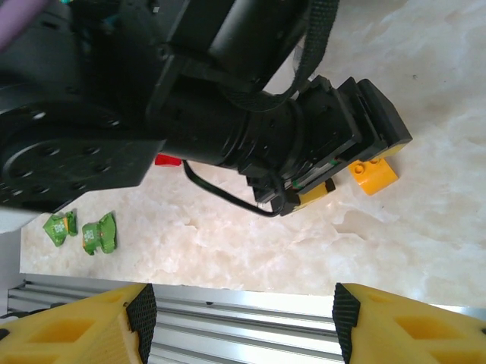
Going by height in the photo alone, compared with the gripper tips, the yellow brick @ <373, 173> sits higher.
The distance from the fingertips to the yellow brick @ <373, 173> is 22.3 cm.
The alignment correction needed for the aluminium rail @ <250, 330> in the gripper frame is 0.9 cm to the right and 23.9 cm down.
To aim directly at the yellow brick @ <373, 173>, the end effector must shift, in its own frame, down.
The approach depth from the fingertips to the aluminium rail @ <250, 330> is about 17.6 cm.
